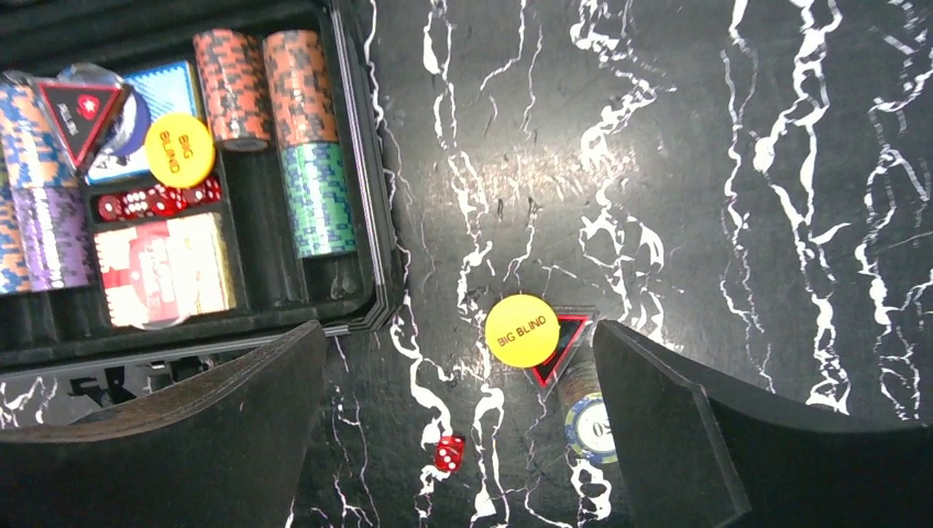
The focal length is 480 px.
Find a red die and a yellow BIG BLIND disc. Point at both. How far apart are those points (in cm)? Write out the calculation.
Red die: pixel (448, 453), depth ≈ 33.6 cm
Yellow BIG BLIND disc: pixel (523, 327), depth ≈ 31.1 cm
Gap in the image plane ≈ 10.5 cm
Depth gap = 33.6 - 31.1 = 2.5 cm
Total distance = sqrt(gap in the image plane^2 + depth gap^2) = sqrt(10.5^2 + 2.5^2) = 10.8 cm
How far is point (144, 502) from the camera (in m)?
0.065
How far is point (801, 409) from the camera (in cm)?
7.7
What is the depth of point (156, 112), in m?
0.317
